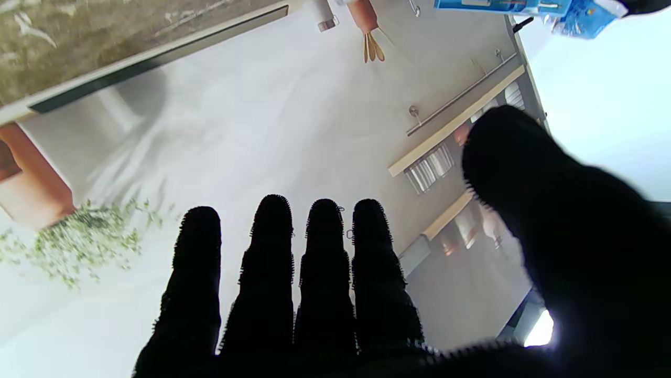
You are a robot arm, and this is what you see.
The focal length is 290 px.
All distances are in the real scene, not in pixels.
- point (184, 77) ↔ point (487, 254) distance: 931 millimeters
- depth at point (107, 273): 484 millimeters
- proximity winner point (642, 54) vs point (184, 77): Point (184, 77)
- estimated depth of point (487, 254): 877 millimeters
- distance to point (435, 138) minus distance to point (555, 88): -201 millimeters
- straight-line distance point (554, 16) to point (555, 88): 866 millimeters
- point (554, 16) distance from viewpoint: 320 millimeters
